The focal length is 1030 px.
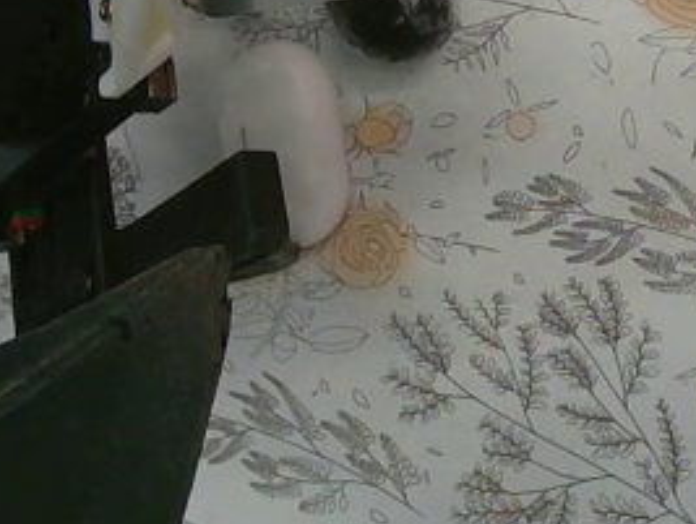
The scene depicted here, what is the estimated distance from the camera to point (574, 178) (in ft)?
1.037

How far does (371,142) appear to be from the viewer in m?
0.340

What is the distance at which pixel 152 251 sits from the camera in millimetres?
240

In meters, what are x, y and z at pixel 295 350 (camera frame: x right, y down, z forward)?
(-0.016, 0.028, 0.348)

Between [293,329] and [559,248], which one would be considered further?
[293,329]

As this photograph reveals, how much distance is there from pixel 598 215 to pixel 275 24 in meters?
0.129

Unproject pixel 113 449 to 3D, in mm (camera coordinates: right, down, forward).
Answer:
(-24, 19, 117)

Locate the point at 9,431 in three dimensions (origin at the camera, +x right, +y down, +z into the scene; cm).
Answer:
(-2.8, 1.4, 9.5)

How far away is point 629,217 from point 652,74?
4.6 cm

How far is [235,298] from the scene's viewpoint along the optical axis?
356 millimetres

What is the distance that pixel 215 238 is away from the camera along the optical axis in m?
0.222

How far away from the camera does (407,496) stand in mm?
333

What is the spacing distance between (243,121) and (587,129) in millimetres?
111

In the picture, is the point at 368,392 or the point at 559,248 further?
the point at 368,392

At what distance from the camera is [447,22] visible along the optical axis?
12.65 inches

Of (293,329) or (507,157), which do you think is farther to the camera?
(293,329)

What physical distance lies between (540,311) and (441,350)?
3.4cm

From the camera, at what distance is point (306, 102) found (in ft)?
1.114

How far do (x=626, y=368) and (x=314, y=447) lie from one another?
10.4cm

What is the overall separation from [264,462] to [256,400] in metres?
0.020

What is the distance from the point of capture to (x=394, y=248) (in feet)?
1.104
